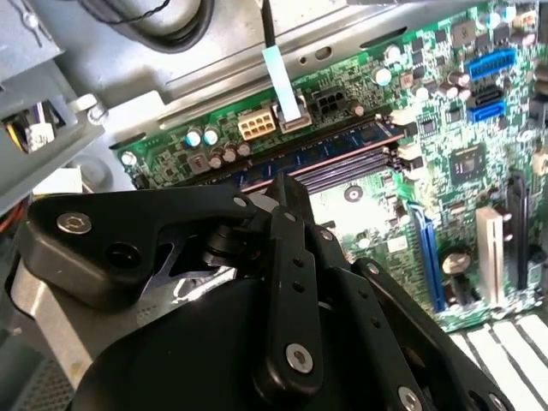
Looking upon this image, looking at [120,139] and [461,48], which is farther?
[120,139]

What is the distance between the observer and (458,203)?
224 millimetres

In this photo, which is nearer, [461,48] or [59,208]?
[59,208]

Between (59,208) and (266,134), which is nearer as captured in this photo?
(59,208)

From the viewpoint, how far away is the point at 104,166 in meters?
0.213

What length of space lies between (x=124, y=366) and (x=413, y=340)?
0.253ft

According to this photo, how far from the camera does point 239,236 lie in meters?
0.112

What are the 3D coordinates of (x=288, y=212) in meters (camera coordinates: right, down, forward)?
(0.006, 0.003, 0.127)

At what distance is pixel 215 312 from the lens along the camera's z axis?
0.239 ft

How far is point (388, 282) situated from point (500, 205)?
0.161 metres

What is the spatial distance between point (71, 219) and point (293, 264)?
5.3 centimetres

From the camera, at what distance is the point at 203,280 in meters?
0.226

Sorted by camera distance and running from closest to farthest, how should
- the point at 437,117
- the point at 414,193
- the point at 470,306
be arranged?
the point at 437,117, the point at 414,193, the point at 470,306

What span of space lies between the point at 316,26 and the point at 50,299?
17.6 centimetres

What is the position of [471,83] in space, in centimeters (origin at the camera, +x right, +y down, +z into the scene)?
(10.9, -6.7, 18.5)

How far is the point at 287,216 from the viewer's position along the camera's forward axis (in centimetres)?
12.3

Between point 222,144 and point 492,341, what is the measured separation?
267 millimetres

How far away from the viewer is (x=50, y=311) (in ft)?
0.212

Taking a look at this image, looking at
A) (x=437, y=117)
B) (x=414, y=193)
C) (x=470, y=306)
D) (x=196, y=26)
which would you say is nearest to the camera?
(x=196, y=26)

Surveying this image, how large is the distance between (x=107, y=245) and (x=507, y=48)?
0.688 feet

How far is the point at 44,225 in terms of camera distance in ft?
0.212

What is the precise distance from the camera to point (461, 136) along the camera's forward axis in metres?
0.201

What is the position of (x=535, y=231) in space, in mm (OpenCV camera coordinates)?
(187, 19, 239)
